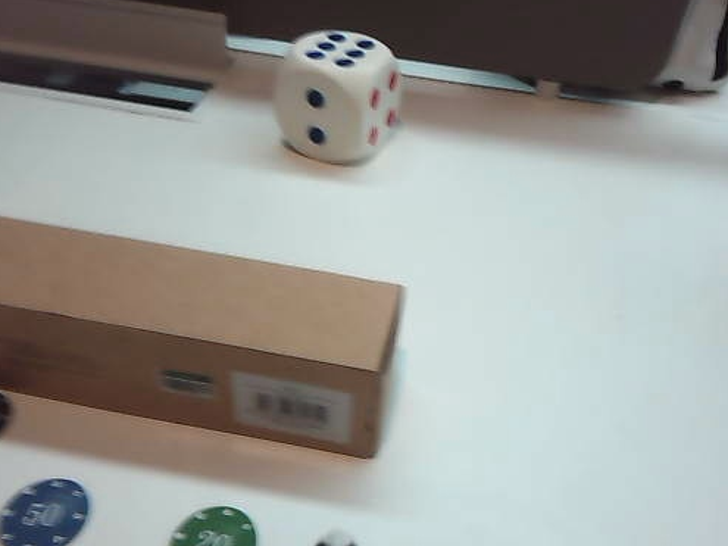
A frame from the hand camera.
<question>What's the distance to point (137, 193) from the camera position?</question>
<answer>51.5 cm</answer>
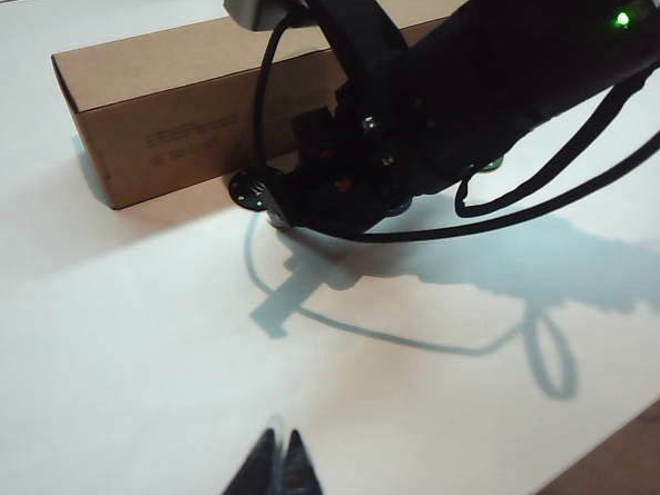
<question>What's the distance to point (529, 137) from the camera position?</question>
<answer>36.8 cm</answer>
